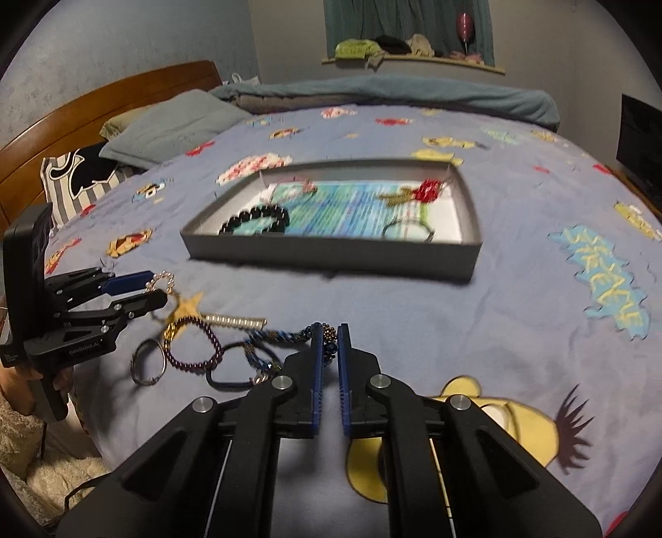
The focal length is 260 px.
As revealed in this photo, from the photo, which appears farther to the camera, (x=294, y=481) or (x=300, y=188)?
(x=300, y=188)

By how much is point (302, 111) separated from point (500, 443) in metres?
1.218

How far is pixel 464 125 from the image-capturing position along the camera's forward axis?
611 mm

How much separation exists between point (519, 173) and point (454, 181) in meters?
0.200

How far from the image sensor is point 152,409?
14.3 cm

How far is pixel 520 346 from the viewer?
4.84 inches

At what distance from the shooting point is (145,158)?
67.4 cm

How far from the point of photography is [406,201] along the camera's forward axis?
28.1cm

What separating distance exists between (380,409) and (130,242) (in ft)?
1.465

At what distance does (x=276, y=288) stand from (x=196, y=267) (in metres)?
0.108

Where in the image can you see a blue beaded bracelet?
[290,335]

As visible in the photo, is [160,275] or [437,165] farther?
[437,165]

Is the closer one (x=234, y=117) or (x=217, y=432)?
(x=217, y=432)

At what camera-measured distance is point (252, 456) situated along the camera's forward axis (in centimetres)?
4.4

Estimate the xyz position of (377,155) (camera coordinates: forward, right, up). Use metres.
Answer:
(0.427, 0.091, 0.212)

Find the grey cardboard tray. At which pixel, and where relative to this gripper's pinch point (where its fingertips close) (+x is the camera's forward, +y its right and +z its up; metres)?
(331, 259), offset (0.072, 0.002, 0.046)

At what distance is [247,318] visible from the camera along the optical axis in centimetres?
18.7

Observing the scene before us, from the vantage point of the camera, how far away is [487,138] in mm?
493

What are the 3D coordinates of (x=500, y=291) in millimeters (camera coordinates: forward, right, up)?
(160, 130, -15)
